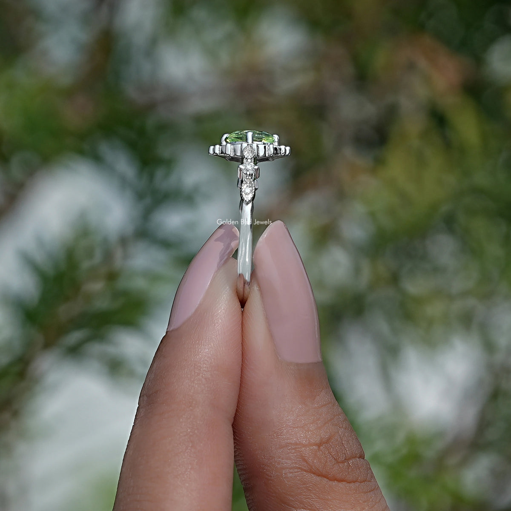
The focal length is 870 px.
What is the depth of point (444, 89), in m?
0.170
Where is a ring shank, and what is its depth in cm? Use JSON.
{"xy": [245, 251], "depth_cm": 12.2}
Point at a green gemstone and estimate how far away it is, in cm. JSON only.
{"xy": [254, 136], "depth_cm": 12.8}
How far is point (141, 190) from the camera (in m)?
0.170
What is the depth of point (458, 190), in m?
0.163
